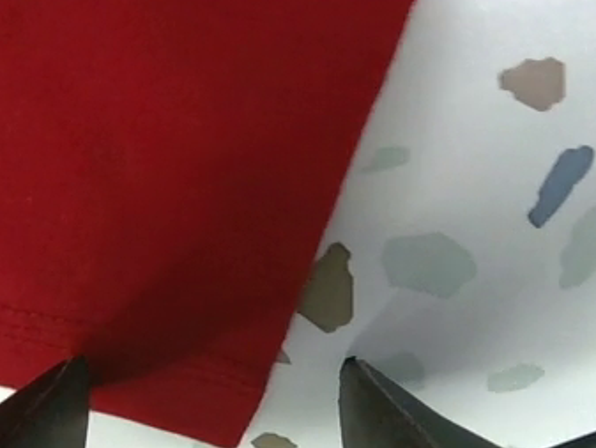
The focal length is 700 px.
<question>Can you tell how far the spot at pixel x=252, y=146 is from the camera? (Unit: centimetres) Use a full sentence.</question>
<answer>The z-distance from the camera to the spot at pixel x=252, y=146 is 12.5 cm.</answer>
<question>Depth reading at the spot at pixel x=223, y=363? (Unit: centimetres) Tell me briefly.</question>
<answer>The depth of the spot at pixel x=223, y=363 is 14.8 cm.</answer>
<question>Estimate, in the real 3D scene, the distance from the spot at pixel x=91, y=107 to the spot at pixel x=34, y=399. (Unit: centimetres) Use a full sentence.</question>
<answer>The spot at pixel x=34, y=399 lies at a distance from the spot at pixel x=91, y=107 of about 5.2 cm.</answer>
<question>Checking: how far is the spot at pixel x=91, y=107 from my camera right now? (Unit: centimetres) Use a full sentence.</question>
<answer>The distance between the camera and the spot at pixel x=91, y=107 comes out to 12.2 cm.</answer>
<question>Can you tell me whether the spot at pixel x=556, y=50 or the spot at pixel x=425, y=360 is closer to the camera? Use a full sentence.</question>
<answer>The spot at pixel x=556, y=50 and the spot at pixel x=425, y=360 differ in depth, and the closer of them is the spot at pixel x=556, y=50.</answer>
<question>Which of the spot at pixel x=34, y=399 and the spot at pixel x=519, y=232 is at the front, depth-wise? Use a full sentence.</question>
<answer>Between the spot at pixel x=34, y=399 and the spot at pixel x=519, y=232, the one closer to the camera is the spot at pixel x=34, y=399.</answer>
